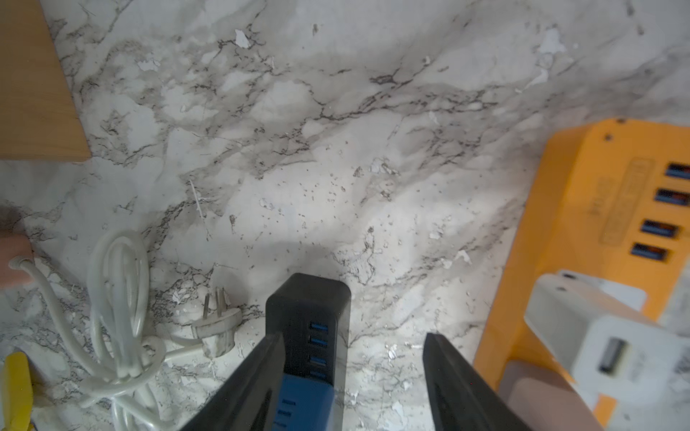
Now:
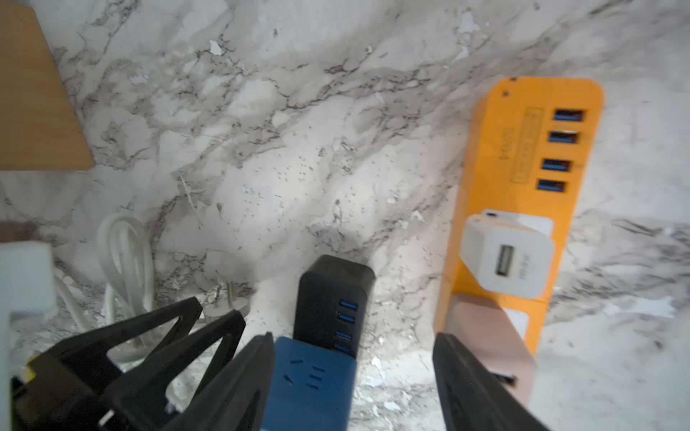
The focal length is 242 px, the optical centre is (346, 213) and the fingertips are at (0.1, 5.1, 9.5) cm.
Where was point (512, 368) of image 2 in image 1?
out of view
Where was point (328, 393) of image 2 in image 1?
out of view
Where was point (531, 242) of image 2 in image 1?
[650, 338]
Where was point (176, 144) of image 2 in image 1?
[188, 144]
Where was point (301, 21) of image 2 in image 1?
[348, 19]
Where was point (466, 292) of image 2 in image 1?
[528, 360]
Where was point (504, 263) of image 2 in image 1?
[609, 358]
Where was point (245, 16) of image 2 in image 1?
[281, 6]
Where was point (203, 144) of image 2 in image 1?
[219, 148]
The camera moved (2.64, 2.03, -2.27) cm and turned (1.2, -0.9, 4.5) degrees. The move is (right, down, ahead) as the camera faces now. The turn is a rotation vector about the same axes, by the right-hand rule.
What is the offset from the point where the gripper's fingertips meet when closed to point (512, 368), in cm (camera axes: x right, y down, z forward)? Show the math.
In image 1: out of view, so can't triangulate
Depth ~ 9.4 cm
Right of the camera ~ 6.5 cm
Down from the camera ~ 5.6 cm
From the fingertips = (right, down, depth) - fingertips = (6.5, 5.6, 9.4) - (0.1, 5.1, 9.5) = (6.4, 0.5, -0.1) cm
Between the fingers? no
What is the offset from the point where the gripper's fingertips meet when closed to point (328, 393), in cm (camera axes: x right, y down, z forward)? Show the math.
In image 1: out of view, so can't triangulate
Depth ~ 13.5 cm
Right of the camera ~ -1.0 cm
Down from the camera ~ 9.4 cm
From the fingertips = (right, down, depth) - fingertips = (-1.0, 9.4, 13.5) - (0.1, 5.1, 9.5) = (-1.1, 4.3, 4.0) cm
Between the fingers? no
